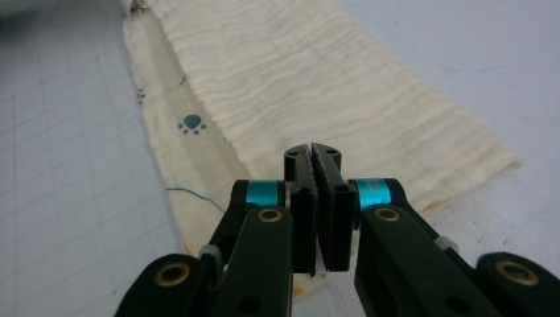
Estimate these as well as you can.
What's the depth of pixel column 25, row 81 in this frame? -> Roughly 0.243 metres
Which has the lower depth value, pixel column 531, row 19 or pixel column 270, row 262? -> Pixel column 270, row 262
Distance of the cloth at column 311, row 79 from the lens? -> Roughly 0.193 metres
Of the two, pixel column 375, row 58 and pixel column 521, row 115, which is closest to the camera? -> Pixel column 521, row 115
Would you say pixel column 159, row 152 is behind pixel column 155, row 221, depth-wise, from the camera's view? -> Yes
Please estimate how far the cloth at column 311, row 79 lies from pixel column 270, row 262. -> Roughly 0.157 metres
